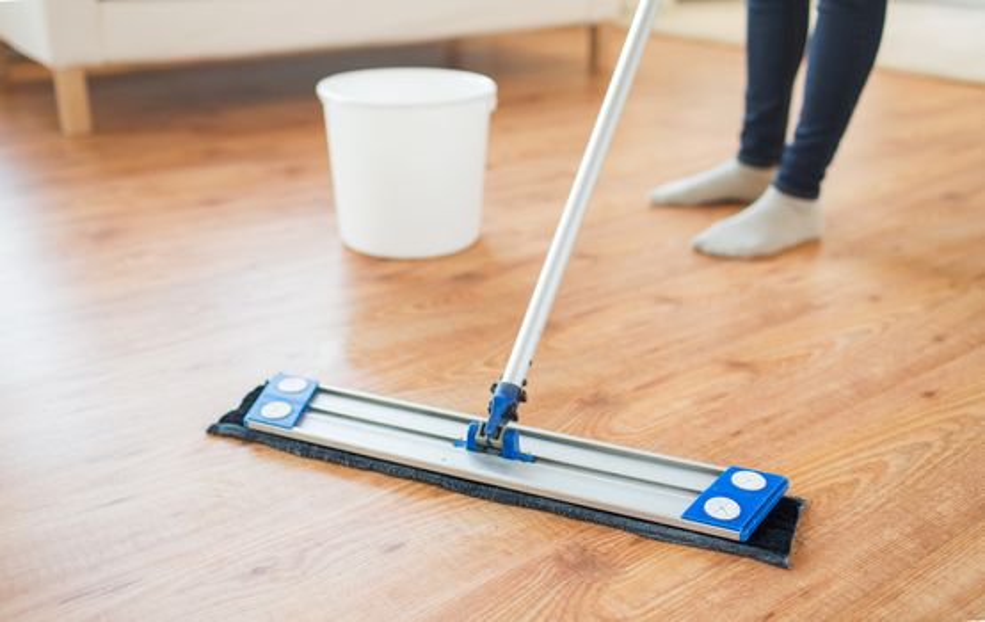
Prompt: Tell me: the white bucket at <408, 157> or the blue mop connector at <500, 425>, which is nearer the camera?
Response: the blue mop connector

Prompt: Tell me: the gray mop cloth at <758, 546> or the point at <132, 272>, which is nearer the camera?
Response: the gray mop cloth at <758, 546>

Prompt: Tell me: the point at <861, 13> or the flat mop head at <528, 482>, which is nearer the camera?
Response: the flat mop head at <528, 482>

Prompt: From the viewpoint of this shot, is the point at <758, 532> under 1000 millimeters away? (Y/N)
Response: N

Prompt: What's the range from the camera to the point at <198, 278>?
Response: roughly 212.6 centimeters

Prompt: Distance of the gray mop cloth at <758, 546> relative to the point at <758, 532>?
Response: roughly 2.2 centimeters

